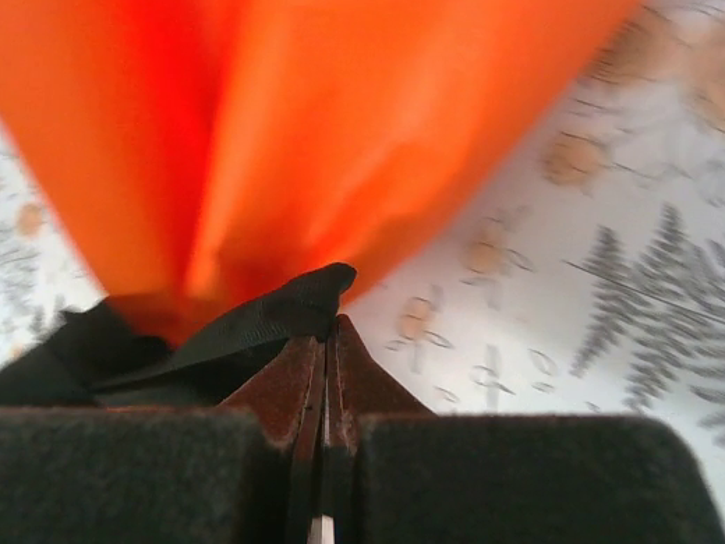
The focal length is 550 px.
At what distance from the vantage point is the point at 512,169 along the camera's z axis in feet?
0.634

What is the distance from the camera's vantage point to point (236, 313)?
141 millimetres

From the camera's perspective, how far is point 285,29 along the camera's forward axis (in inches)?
5.33

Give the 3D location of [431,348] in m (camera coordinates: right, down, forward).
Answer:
(0.025, 0.028, 0.205)

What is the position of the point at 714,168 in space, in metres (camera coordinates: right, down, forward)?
(0.106, -0.031, 0.169)

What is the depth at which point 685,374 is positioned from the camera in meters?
0.172

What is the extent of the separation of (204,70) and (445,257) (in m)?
0.105

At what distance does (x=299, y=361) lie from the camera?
10.5 cm

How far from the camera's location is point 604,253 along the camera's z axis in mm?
181

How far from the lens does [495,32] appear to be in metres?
0.136

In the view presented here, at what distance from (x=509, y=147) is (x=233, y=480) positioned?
14.3 cm

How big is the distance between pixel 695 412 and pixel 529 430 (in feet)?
0.544

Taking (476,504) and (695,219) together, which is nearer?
(476,504)

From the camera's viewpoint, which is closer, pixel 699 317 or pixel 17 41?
pixel 17 41

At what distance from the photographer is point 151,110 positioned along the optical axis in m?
0.153

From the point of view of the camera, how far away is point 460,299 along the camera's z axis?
20.1cm

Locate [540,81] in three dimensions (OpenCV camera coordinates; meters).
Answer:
(0.048, -0.051, 0.149)

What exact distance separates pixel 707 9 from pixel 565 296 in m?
0.098

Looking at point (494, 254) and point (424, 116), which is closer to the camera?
point (424, 116)

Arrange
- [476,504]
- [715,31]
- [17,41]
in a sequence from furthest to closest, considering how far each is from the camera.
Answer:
[715,31]
[17,41]
[476,504]

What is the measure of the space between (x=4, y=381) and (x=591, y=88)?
203 mm

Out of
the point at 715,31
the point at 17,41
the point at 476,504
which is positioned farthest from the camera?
the point at 715,31
